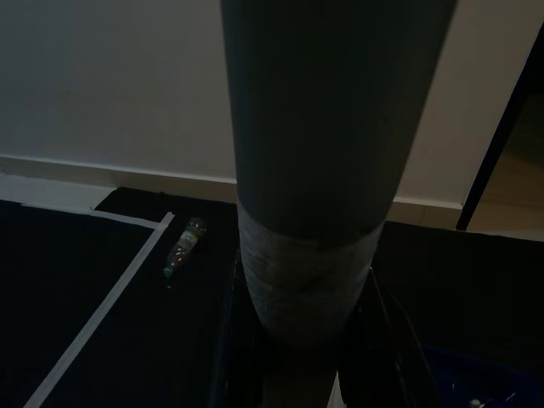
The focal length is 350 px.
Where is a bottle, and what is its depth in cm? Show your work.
Location: (183, 246)
Edges: (164, 275), (201, 219)
Apparent span = sqrt((201 - 164)^2 + (275 - 219)^2) = 67 px
True span: about 17.5 cm
Distance from the camera = focal length * true span / apparent span = 350 * 17.5 / 67 = 91.4 cm
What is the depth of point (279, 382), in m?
0.073
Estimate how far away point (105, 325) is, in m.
0.769
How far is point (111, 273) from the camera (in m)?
0.875
